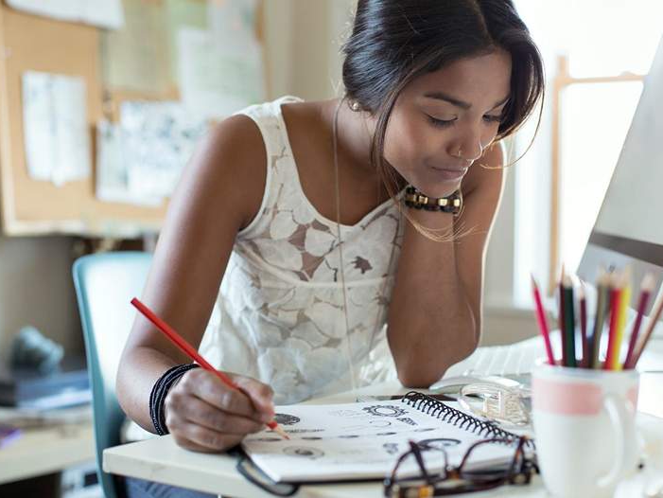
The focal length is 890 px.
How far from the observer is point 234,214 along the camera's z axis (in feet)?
3.55

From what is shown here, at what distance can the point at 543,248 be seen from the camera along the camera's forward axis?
93.2 inches

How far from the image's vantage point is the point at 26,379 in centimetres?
190

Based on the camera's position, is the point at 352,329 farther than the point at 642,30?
No

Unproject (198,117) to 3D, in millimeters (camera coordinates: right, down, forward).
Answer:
(-378, -371, 2520)

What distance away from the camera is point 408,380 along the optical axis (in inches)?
43.8

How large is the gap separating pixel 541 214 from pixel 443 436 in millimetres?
1745

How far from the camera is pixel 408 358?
1.14m

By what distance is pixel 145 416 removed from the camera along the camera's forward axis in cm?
83

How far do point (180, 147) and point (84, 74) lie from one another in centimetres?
34

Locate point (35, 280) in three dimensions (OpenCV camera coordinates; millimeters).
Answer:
(-735, 79, 2212)

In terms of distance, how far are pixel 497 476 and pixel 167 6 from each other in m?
2.08

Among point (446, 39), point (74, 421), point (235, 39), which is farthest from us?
point (235, 39)

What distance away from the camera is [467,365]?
1236mm

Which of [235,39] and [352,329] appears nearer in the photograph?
[352,329]

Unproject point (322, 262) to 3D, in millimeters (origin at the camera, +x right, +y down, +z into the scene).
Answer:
(-12, 19, 1212)

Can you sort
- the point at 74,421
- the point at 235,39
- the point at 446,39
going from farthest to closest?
the point at 235,39 → the point at 74,421 → the point at 446,39

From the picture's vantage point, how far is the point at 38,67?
2.10 meters

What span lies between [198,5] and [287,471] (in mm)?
2152

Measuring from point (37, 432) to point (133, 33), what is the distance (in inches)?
41.6

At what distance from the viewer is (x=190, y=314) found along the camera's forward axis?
1.01 metres

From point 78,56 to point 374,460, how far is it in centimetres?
181

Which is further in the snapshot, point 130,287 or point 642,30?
point 642,30
